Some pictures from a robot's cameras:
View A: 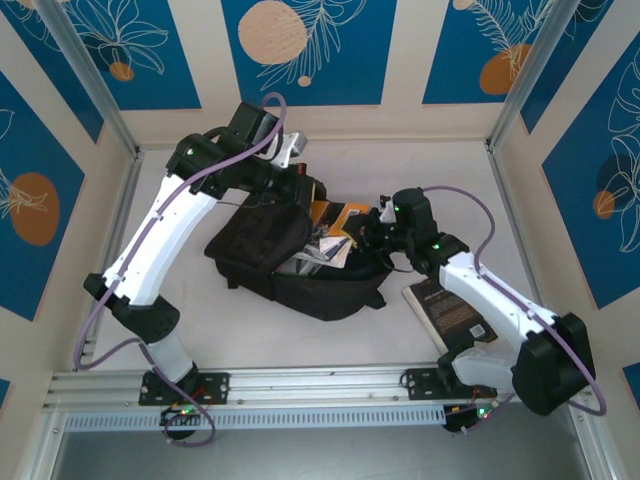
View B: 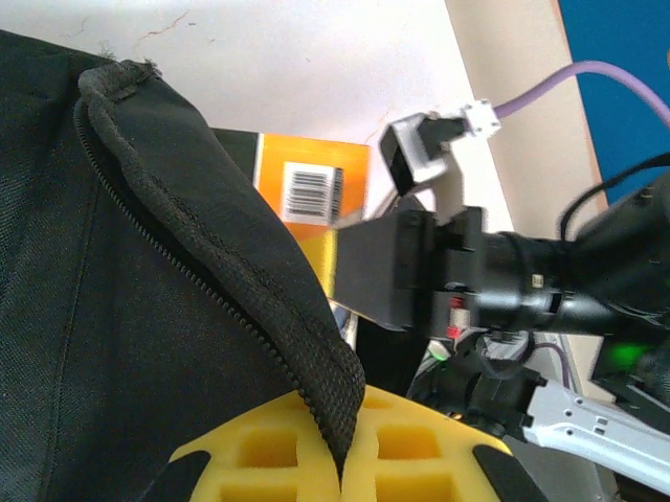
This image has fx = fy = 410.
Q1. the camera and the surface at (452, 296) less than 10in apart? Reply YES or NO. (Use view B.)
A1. YES.

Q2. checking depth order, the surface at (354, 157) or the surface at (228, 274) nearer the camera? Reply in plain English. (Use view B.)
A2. The surface at (228, 274) is closer.

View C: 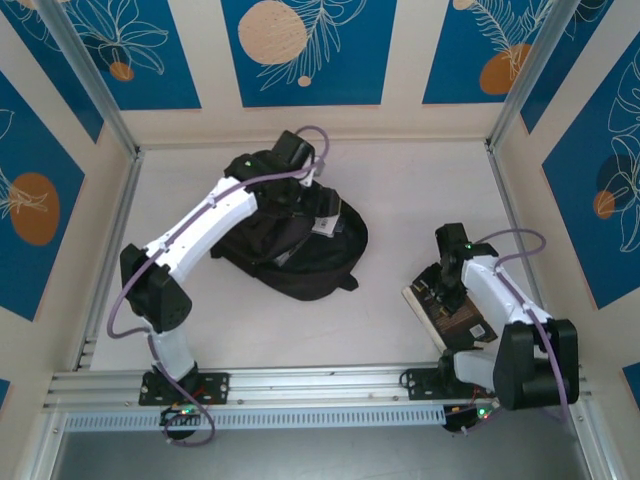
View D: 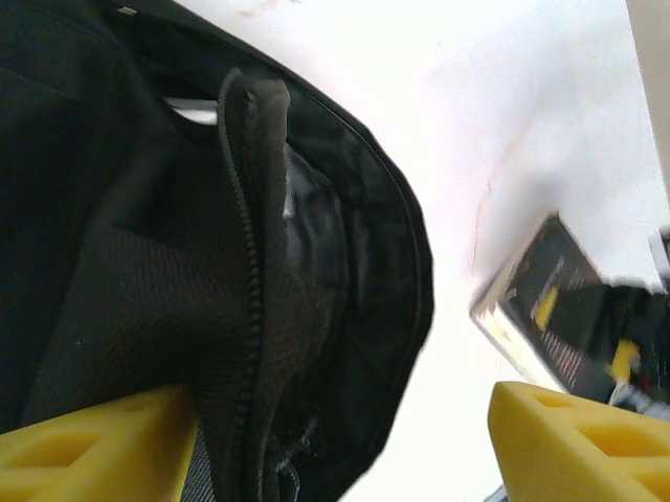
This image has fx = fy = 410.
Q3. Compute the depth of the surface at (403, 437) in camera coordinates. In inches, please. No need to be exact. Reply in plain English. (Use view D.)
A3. It's 14in away.

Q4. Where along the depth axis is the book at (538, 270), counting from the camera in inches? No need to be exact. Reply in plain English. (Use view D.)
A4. Close to 16in.

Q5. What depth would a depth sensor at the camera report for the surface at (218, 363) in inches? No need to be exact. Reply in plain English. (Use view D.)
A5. The surface at (218, 363) sits about 3in away.

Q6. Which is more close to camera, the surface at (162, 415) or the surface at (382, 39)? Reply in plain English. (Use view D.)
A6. The surface at (162, 415) is nearer.

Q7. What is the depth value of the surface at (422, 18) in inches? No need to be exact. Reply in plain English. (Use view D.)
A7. Roughly 14in from the viewpoint.

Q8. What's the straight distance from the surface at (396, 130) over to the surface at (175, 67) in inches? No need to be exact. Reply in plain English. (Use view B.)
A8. 11in

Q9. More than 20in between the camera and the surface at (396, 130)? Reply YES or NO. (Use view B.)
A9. NO.

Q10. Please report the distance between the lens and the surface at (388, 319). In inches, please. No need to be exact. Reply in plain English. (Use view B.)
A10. Looks like 8in.

